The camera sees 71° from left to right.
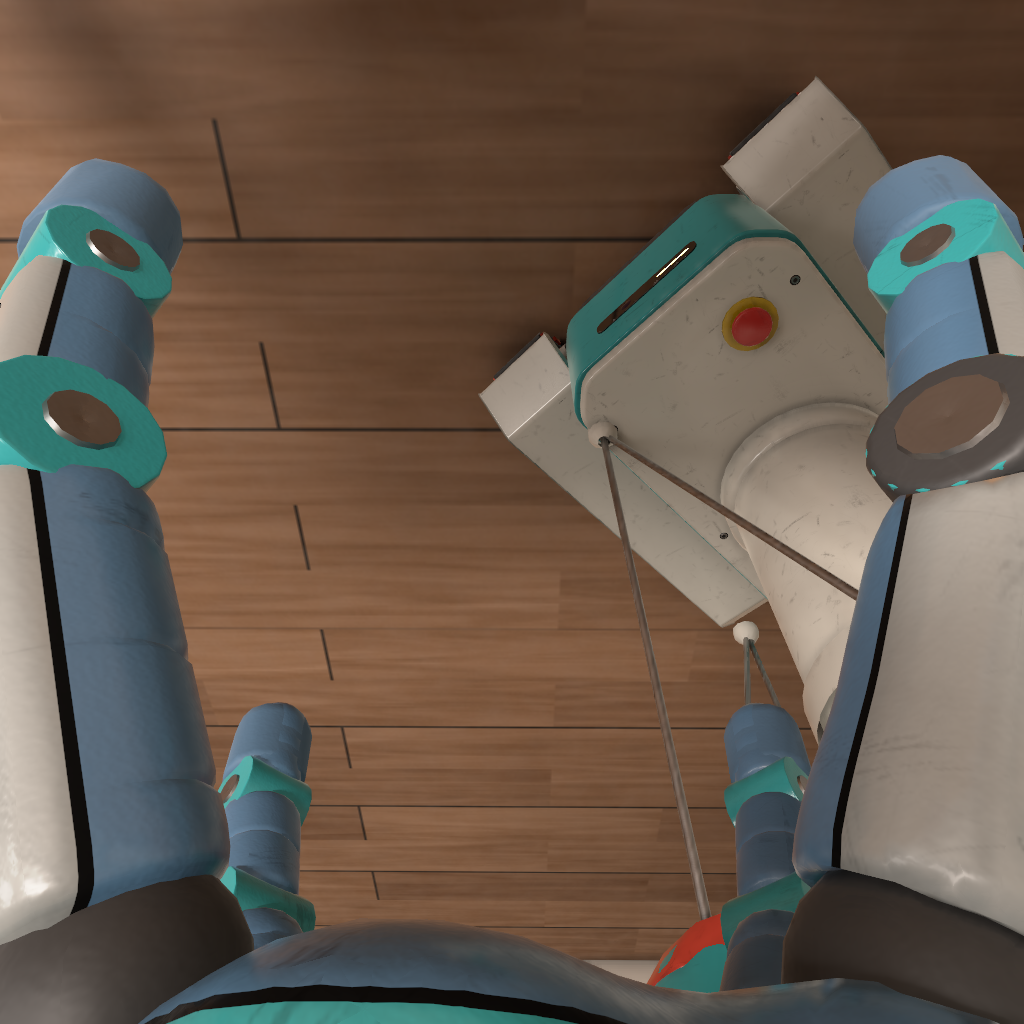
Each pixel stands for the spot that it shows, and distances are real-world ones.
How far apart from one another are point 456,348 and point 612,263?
210 millimetres

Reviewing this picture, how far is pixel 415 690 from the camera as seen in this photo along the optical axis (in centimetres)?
123.4

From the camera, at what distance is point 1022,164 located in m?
0.761

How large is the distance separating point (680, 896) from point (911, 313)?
1805 mm

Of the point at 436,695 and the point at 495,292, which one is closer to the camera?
the point at 495,292

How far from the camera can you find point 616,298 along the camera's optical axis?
0.705m

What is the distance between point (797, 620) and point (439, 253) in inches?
21.81

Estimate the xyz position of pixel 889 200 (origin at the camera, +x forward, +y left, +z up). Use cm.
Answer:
(8.7, -4.6, 3.8)

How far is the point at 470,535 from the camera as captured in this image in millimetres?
1045

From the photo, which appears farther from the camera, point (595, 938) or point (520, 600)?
point (595, 938)

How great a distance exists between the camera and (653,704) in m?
1.249

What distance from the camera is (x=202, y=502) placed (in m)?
1.016

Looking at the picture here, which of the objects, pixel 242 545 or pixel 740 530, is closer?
pixel 740 530

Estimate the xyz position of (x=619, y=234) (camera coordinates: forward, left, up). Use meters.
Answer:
(0.805, -0.120, 0.310)

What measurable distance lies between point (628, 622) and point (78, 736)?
1126 mm

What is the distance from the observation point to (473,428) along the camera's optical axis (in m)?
0.945

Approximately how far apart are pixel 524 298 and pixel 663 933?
5.108 feet

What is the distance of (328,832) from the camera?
1.480 m

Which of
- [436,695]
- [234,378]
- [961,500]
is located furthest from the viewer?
[436,695]

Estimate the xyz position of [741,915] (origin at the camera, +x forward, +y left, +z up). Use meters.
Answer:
(0.111, -0.035, -0.062)

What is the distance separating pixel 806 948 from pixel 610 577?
3.458 feet

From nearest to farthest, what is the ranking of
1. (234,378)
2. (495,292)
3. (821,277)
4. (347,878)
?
(821,277), (495,292), (234,378), (347,878)

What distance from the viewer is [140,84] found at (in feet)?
2.382
